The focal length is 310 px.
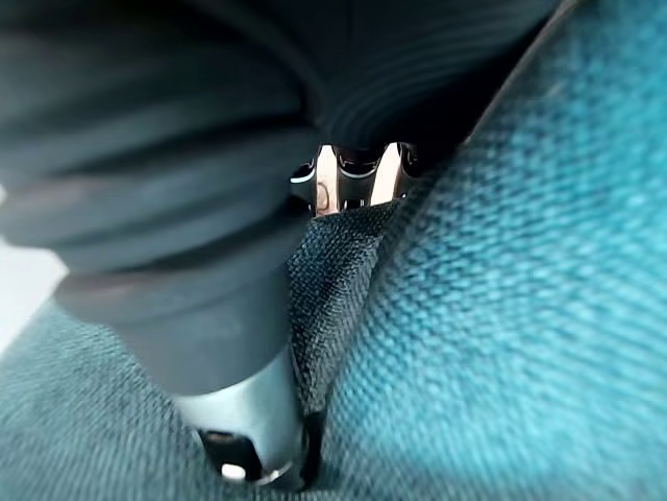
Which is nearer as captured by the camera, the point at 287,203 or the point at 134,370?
the point at 287,203

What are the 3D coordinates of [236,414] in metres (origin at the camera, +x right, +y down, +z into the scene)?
(-0.019, 0.032, 0.067)

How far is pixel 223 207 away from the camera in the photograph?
0.052 m

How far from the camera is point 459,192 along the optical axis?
0.062 m

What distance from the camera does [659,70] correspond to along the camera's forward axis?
0.044 meters

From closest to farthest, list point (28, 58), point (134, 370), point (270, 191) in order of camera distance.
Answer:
point (28, 58) < point (270, 191) < point (134, 370)

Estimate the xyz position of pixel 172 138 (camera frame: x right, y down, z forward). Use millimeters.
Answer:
(-22, -18, 45)

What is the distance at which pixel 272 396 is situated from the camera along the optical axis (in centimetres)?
6.9

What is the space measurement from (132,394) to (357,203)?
0.402 feet

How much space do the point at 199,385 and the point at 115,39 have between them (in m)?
0.057

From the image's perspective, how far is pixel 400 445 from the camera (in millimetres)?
69

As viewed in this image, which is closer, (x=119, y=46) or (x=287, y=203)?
(x=119, y=46)

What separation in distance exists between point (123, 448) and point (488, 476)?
83 millimetres

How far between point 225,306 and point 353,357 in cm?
3.3

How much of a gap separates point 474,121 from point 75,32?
7.6 centimetres

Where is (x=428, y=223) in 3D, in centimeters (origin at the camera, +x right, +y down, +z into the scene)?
(2.2, -0.8, 6.6)

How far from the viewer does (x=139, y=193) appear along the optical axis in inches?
1.76

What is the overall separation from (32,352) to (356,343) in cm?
9.8

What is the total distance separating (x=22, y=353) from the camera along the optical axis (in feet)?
0.309

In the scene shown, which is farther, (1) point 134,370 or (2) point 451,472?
(1) point 134,370

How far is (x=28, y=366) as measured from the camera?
9.2 cm

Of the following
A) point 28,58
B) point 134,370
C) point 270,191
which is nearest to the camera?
point 28,58

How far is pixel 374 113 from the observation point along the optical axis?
0.221 ft
